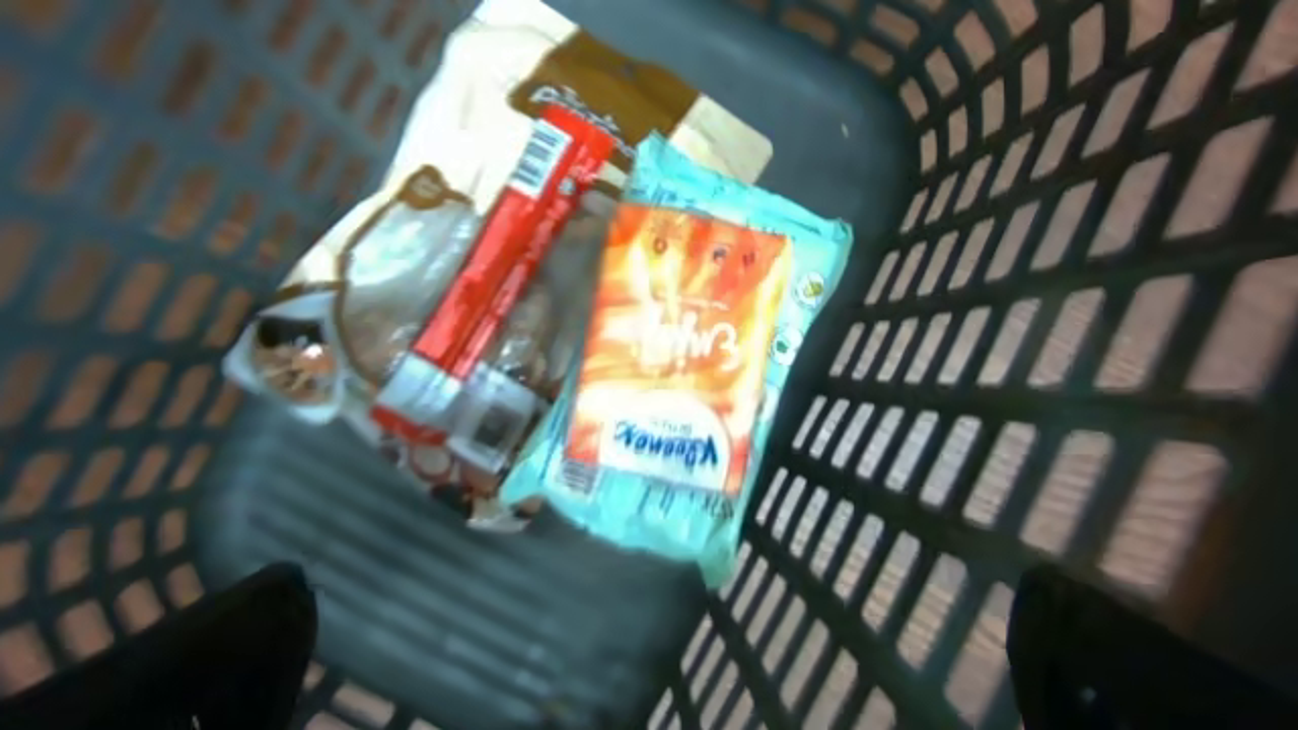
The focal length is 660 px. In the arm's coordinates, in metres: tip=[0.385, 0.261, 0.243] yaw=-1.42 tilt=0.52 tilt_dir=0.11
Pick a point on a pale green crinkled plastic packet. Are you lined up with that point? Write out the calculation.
Pale green crinkled plastic packet: pixel (652, 516)
Going straight down, the gripper lands at: (639, 496)
Gap right in the image ≈ 0.004 m
Gap up in the image ≈ -0.007 m
Image right, in the arm's axes = (cos(yaw), sin(yaw)) = (cos(-1.42), sin(-1.42)) = (0.150, -0.989)
Image up, in the arm's axes = (-sin(yaw), cos(yaw)) = (0.989, 0.150)
Move = gap right × image right + gap up × image up = 0.004 × (0.150, -0.989) + (-0.007) × (0.989, 0.150) = (-0.006, -0.005) m
Target = tip + move = (0.385, 0.261) + (-0.006, -0.005) = (0.379, 0.256) m
Distance to move = √((-0.006)² + (-0.005)²) = 0.008 m
Lined up (within 0.02 m)? 0.008 < 0.02, so yes
